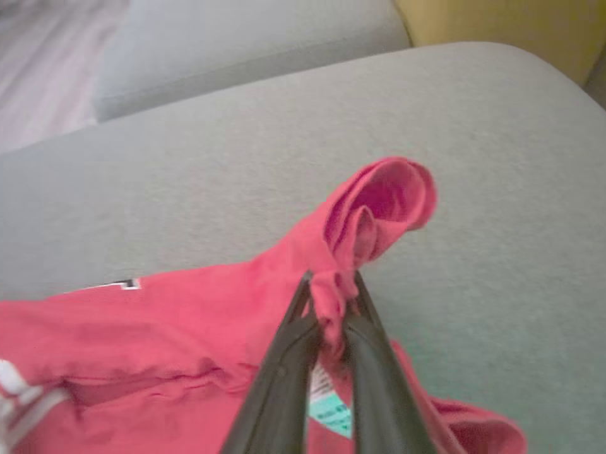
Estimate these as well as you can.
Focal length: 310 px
Of the two, pixel (88, 238) and pixel (379, 270), which is closest to the camera?
Answer: Pixel (379, 270).
What is the depth value of pixel (332, 180) (inches)? Roughly is fine. Write numbers in words.
Answer: Ten inches.
Give me the depth of pixel (557, 203). In inches, please. Roughly is fine. Write numbers in words.
Answer: Eight inches.
Is pixel (173, 291) more in the foreground than pixel (77, 273)? Return a boolean.
Answer: True
Estimate how far pixel (557, 203) lies from pixel (77, 273) in the physical scene. In inches, please. Roughly is fine. Write numbers in words.
Answer: Fourteen inches.
Next, the distance between pixel (173, 291) and pixel (175, 363). In inches, please. Roughly is fine. Write numbers in words.
Answer: Two inches.
Estimate the camera's range to pixel (175, 363). In inches, please. Roughly is fine. Write numbers in words.
Answer: Seven inches.
